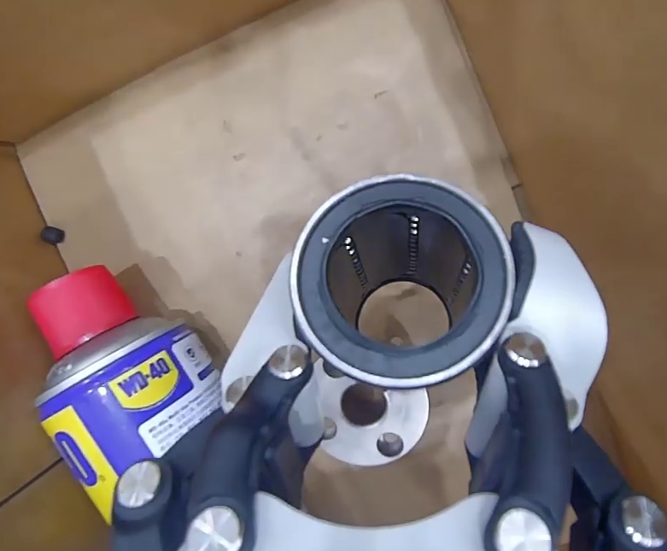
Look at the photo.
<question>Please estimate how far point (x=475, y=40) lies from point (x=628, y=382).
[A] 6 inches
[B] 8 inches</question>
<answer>A</answer>
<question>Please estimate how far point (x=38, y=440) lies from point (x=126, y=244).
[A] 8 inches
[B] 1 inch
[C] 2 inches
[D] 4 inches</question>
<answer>D</answer>
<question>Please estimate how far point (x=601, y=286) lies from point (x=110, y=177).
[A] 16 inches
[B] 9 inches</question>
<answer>B</answer>
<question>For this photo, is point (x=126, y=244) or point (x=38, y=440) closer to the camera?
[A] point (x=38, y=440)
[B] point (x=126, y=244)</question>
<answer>A</answer>
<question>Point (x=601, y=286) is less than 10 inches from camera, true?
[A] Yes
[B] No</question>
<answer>A</answer>
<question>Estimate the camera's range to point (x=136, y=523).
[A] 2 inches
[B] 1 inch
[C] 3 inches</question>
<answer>C</answer>
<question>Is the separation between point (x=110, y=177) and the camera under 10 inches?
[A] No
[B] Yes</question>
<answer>B</answer>
